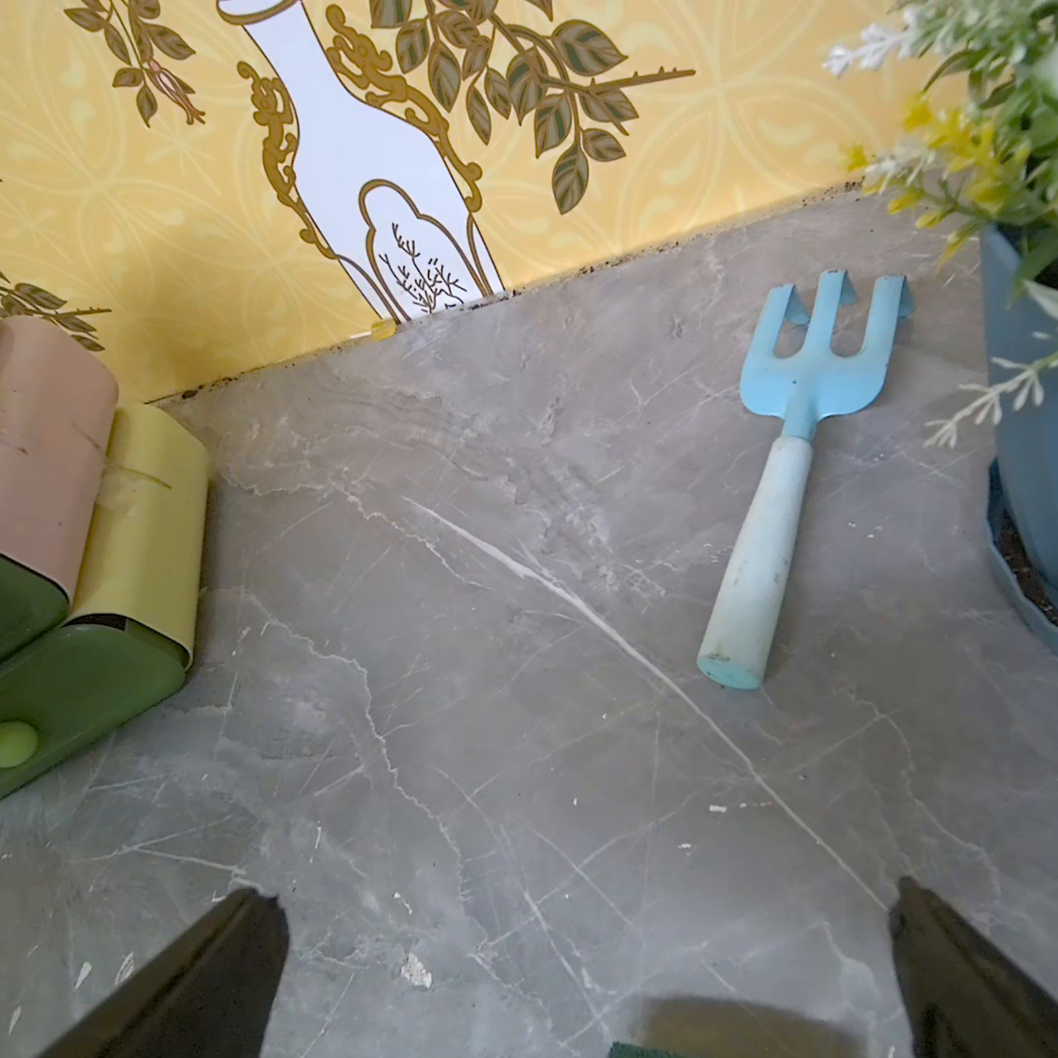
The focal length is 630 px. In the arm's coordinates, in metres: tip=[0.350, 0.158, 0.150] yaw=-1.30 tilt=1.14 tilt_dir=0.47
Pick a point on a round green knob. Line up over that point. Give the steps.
Round green knob: pixel (10, 744)
Spot straight below the gripper: (750, 1000)
Gap right in the picture ≈ -0.393 m
Gap up in the picture ≈ 0.120 m
Picture right, in the arm's axes = (cos(yaw), sin(yaw)) = (cos(-1.30), sin(-1.30)) = (0.267, -0.964)
Picture up, in the arm's axes = (-sin(yaw), cos(yaw)) = (0.964, 0.267)
Move = gap right * picture right + gap up * picture up = -0.393 * (0.267, -0.964) + 0.120 * (0.964, 0.267) = (0.011, 0.411) m
New position = tip + move = (0.350, 0.158) + (0.011, 0.411) = (0.361, 0.569) m
Distance to move = sqrt(0.011^2 + 0.411^2) = 0.411 m
Lined up already (within 0.02 m)? 0.411 >= 0.02, so no
